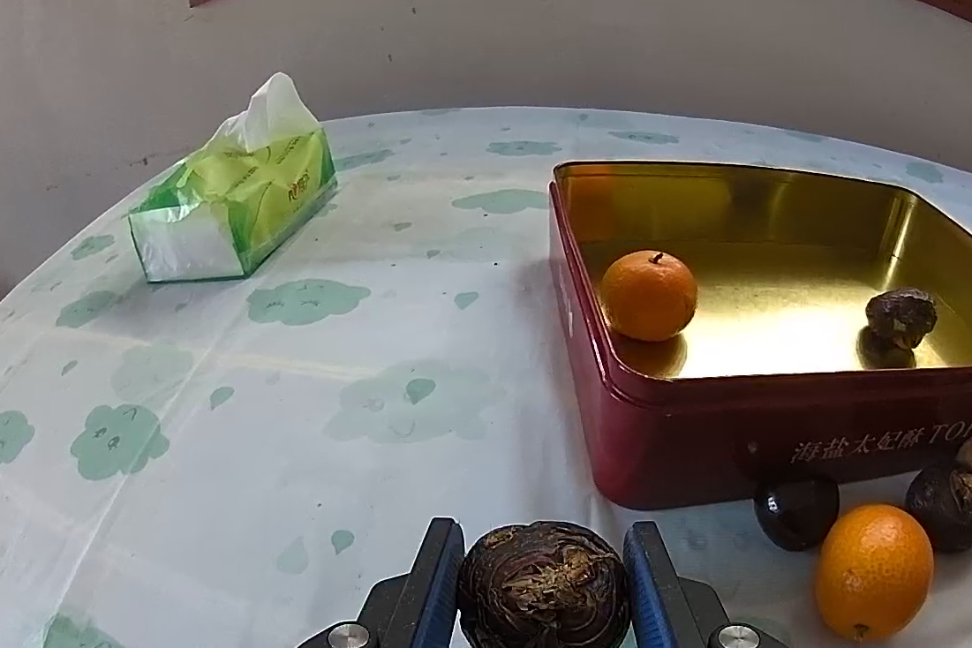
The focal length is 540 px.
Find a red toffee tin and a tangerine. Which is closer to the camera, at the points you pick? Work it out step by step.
Red toffee tin: at (716, 449), depth: about 15.1 cm
Tangerine: at (650, 295), depth: about 21.4 cm
Depths: 15.1 < 21.4
Closer: red toffee tin
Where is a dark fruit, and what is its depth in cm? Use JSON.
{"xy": [901, 317], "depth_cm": 21.4}
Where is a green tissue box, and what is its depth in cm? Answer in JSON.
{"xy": [239, 202], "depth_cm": 26.2}
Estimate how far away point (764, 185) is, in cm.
28.1
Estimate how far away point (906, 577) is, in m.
0.113
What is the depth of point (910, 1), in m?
0.454
